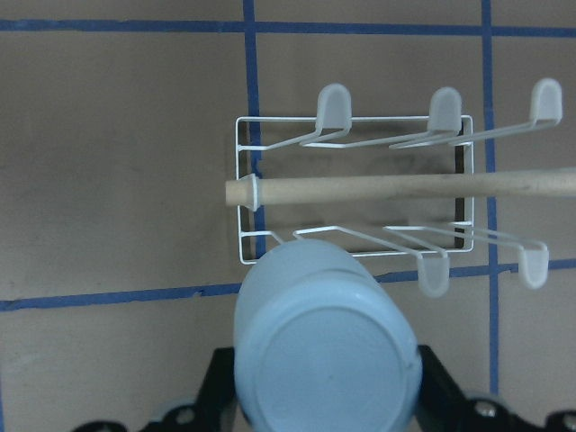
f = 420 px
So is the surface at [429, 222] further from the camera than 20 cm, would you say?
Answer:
Yes.
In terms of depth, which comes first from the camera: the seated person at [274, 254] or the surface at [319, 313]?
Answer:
I don't see any seated person in this image.
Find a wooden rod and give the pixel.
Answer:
[377, 189]
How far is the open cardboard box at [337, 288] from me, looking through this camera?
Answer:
I can't spot any open cardboard box.
